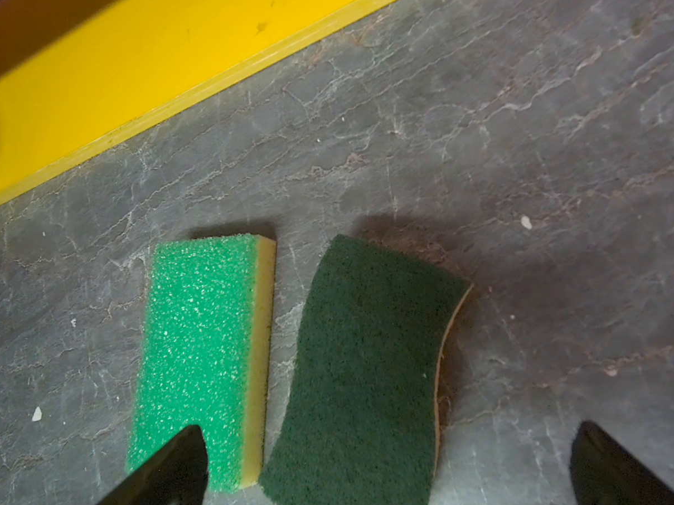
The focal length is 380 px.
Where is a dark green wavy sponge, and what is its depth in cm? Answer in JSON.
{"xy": [347, 475], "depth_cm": 14.9}
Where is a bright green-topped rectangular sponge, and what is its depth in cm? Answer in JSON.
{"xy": [202, 382], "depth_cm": 18.7}
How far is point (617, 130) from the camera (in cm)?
16.5
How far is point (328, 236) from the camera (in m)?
0.203
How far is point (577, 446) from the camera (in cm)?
9.2
